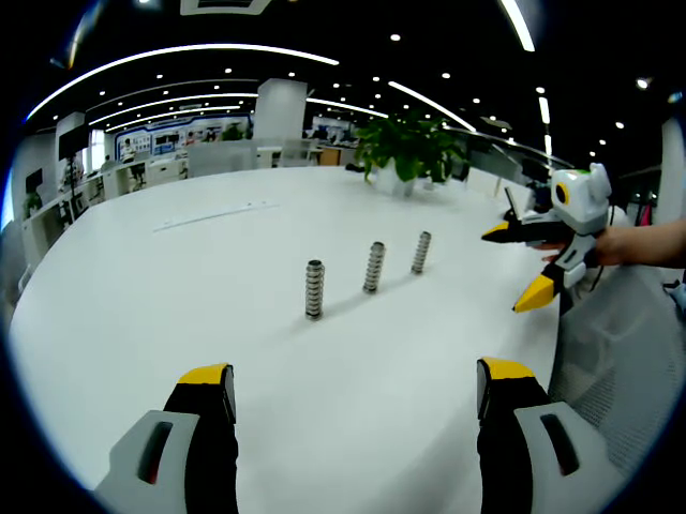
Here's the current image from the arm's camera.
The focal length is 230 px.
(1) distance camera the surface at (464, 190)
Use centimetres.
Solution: ~123.3 centimetres
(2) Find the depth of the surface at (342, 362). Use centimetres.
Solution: ~17.1 centimetres
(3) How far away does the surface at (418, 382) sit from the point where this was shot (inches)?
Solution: ~6.2 inches
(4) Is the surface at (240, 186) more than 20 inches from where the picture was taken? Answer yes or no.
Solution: Yes
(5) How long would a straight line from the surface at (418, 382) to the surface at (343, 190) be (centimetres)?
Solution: ~63.2 centimetres
